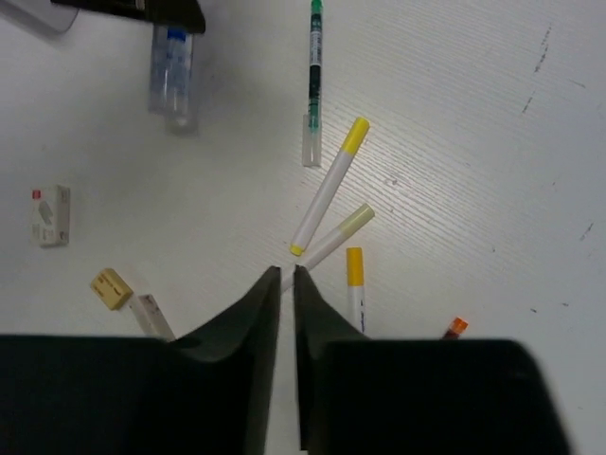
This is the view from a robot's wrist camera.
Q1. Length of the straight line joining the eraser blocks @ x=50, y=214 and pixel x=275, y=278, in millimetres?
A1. about 309 mm

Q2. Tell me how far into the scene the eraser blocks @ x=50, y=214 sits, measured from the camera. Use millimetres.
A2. about 342 mm

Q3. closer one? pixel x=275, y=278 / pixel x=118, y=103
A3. pixel x=275, y=278

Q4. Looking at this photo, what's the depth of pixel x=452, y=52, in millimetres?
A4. about 295 mm

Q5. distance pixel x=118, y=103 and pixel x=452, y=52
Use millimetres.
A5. about 302 mm

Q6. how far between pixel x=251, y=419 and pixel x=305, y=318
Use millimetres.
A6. about 28 mm

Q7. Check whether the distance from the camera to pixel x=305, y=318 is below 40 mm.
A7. nope

